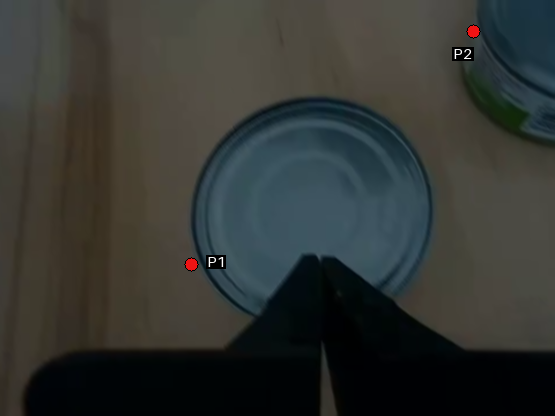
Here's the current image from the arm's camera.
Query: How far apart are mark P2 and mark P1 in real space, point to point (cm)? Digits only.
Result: 15.3
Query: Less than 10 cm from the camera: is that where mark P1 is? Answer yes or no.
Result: No.
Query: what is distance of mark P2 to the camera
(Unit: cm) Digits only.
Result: 14.6
